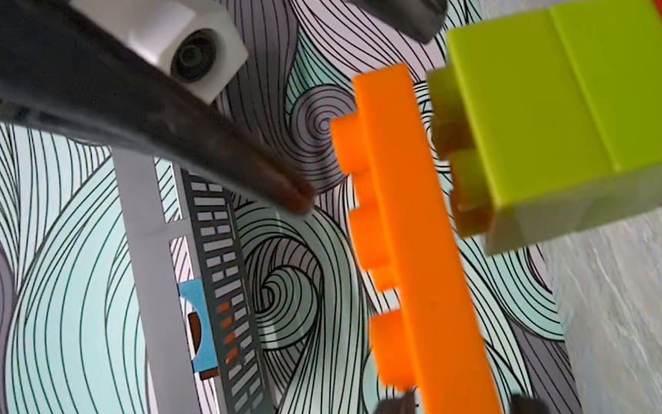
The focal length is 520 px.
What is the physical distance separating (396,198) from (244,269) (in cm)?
57.2

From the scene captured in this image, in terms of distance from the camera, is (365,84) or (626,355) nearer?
(365,84)

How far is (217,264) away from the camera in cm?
55.4

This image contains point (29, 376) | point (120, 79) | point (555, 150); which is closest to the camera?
point (555, 150)

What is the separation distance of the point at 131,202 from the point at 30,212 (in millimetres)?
235

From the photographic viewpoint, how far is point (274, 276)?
667 millimetres

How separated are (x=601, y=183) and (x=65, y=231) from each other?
2.309 feet

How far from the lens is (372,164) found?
2.87 inches

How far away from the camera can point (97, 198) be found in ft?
2.26

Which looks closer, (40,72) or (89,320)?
(40,72)

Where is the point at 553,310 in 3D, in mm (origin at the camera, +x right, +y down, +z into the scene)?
(270, 118, 608)

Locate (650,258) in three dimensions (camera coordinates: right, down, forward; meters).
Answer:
(0.188, 0.031, 0.280)

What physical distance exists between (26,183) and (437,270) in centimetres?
72.4

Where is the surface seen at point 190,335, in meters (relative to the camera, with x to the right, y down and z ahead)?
(-0.114, 0.101, 0.525)

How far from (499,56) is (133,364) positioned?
2.207 ft

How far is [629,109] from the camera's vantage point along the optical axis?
7.4 centimetres

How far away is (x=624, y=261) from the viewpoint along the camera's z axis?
32.5 cm

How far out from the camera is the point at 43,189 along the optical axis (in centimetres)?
69.8

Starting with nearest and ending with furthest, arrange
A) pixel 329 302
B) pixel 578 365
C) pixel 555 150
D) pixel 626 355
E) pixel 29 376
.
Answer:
pixel 555 150, pixel 626 355, pixel 578 365, pixel 329 302, pixel 29 376

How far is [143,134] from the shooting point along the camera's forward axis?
10.0cm

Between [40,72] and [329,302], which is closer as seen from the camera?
[40,72]

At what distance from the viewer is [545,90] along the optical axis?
78 millimetres

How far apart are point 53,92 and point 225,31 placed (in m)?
0.10
